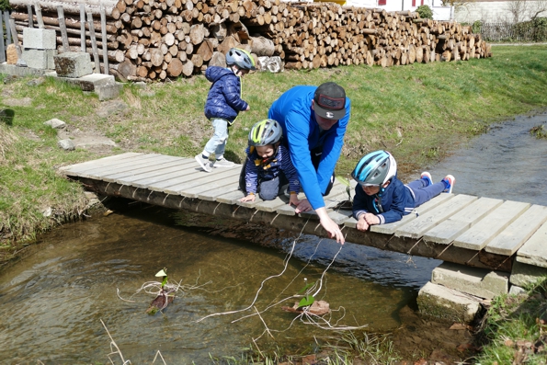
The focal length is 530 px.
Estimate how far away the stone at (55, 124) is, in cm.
889.1
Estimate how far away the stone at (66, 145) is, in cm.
831.2
